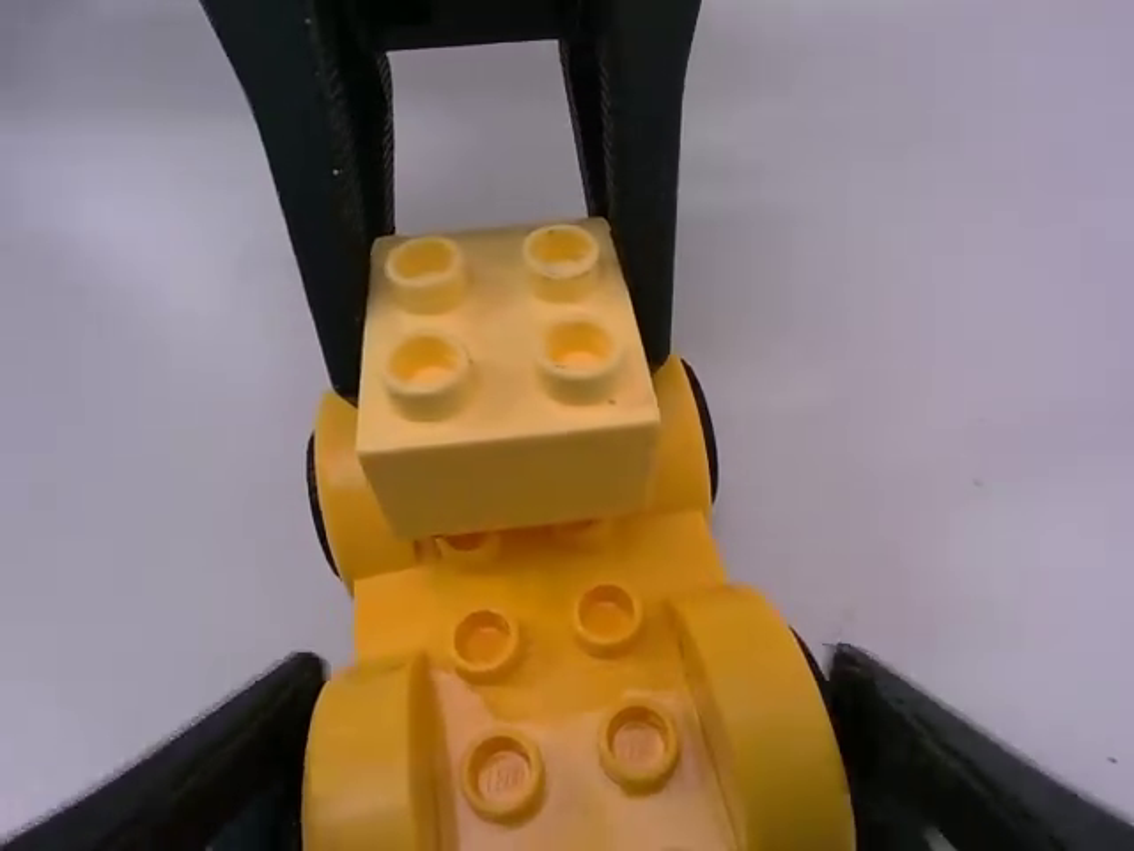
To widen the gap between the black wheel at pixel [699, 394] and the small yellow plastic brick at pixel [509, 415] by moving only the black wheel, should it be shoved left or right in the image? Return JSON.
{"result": "right"}
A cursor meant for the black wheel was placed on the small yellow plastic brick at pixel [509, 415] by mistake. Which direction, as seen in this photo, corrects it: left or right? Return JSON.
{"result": "right"}
